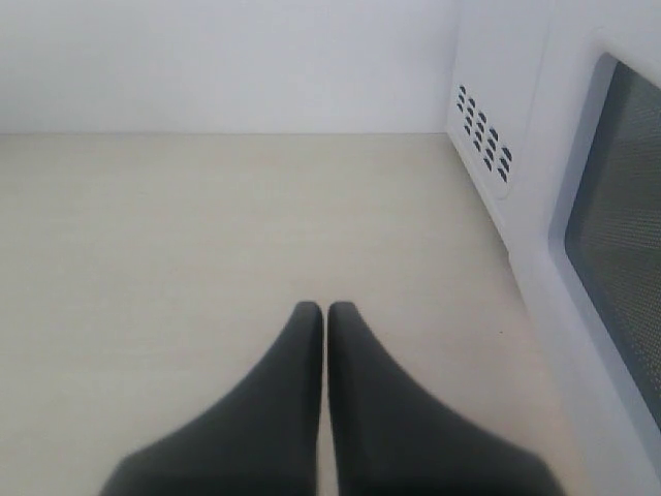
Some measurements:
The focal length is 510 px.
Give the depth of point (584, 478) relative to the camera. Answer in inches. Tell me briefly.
Approximately 10 inches.
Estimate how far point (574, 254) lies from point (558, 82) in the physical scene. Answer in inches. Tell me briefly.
4 inches
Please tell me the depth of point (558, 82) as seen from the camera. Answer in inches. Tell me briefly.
That's 13 inches.
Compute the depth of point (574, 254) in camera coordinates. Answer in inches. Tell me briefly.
It's about 13 inches away.
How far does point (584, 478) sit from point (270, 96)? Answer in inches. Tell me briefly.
The distance is about 18 inches.
